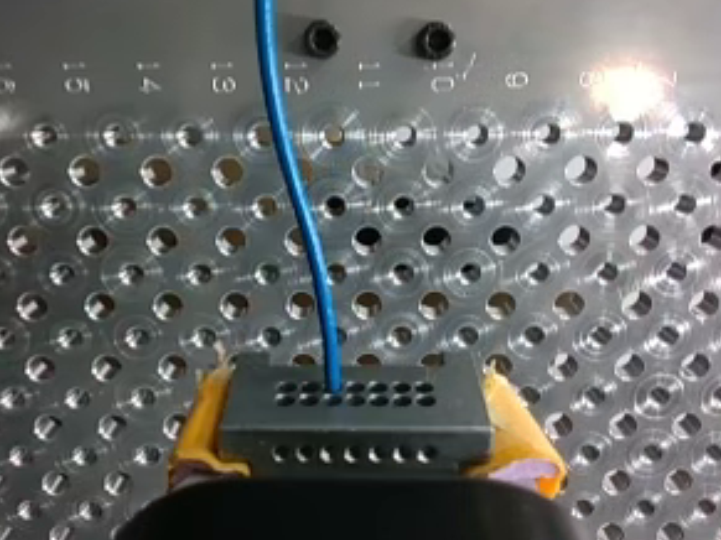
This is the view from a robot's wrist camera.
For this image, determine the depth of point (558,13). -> Its depth is about 8.0 inches.
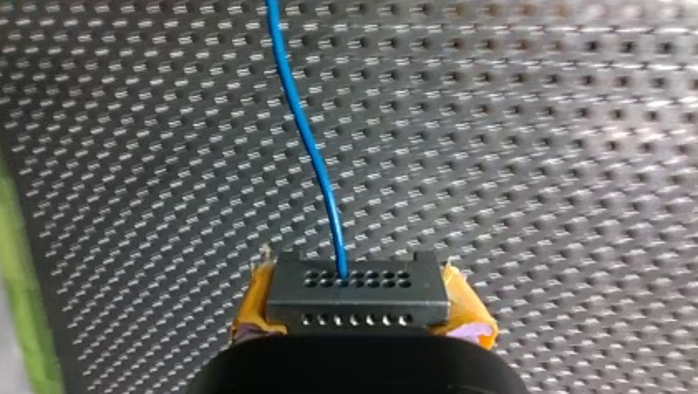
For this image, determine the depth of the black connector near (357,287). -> Its depth is about 4.9 inches.
